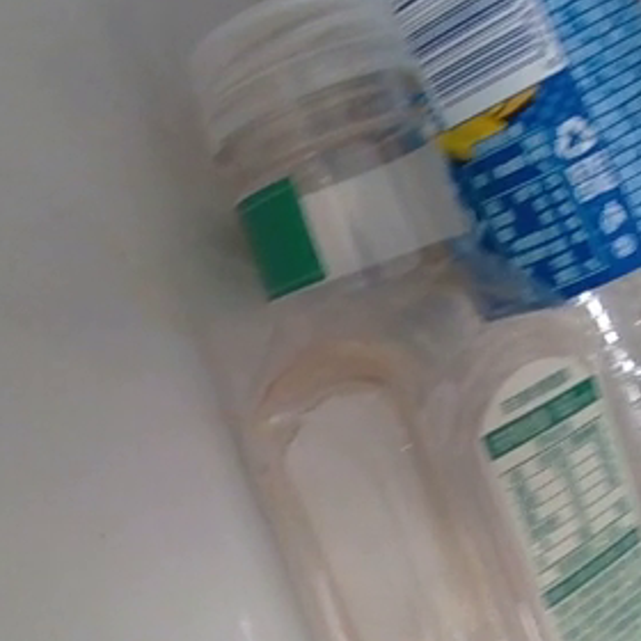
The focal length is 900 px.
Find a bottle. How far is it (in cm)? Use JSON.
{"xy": [438, 456], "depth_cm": 14.3}
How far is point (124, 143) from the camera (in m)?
0.176
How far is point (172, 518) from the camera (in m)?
0.174
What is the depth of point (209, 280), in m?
0.182
